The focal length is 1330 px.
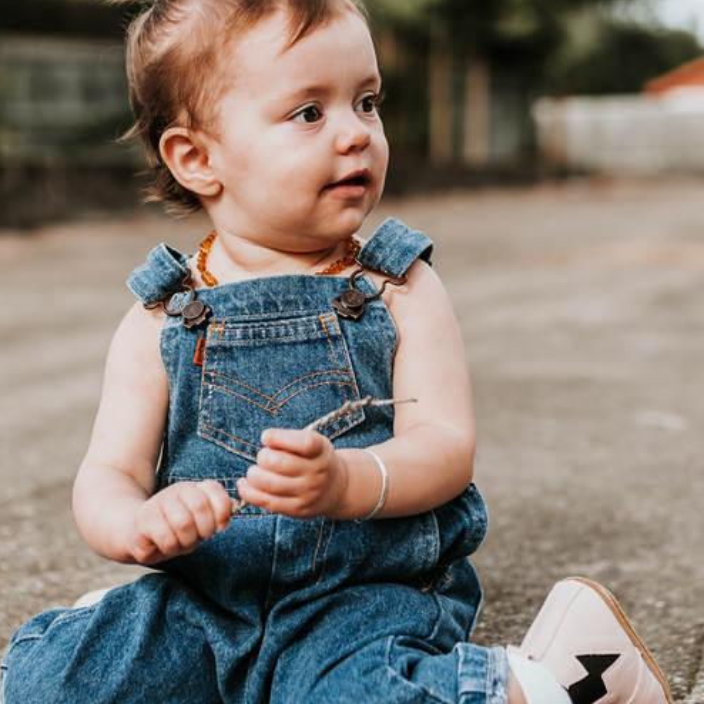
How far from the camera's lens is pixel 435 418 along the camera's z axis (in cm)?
144

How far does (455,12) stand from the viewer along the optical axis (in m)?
16.5

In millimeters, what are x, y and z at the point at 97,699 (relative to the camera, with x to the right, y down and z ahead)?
(-257, 350, 1352)

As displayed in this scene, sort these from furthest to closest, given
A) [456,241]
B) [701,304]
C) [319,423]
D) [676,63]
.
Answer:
1. [676,63]
2. [456,241]
3. [701,304]
4. [319,423]

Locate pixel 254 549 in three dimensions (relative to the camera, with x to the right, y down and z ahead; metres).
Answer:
(-0.10, 0.20, 1.38)

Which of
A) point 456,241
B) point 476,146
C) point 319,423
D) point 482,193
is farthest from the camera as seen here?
point 476,146

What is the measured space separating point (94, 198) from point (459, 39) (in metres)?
7.84

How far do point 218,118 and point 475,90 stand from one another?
1719 cm

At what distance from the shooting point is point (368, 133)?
1.43m

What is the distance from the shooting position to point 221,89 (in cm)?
144

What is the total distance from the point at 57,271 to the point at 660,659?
5523 millimetres

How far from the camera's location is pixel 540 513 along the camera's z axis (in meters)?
2.32

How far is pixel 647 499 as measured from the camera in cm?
242

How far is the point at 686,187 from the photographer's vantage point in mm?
17526

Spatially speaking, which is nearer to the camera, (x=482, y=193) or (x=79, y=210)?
(x=79, y=210)

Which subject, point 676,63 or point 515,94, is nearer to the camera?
point 515,94

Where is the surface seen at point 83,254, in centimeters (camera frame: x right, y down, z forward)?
(-157, -57, 780)

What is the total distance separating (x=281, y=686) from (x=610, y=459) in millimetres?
1518

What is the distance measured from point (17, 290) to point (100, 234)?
131 inches

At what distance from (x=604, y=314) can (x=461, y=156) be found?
13362 millimetres

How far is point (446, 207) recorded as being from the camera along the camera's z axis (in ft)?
43.7

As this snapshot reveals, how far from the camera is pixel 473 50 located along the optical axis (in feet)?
59.1

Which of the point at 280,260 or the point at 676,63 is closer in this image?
the point at 280,260
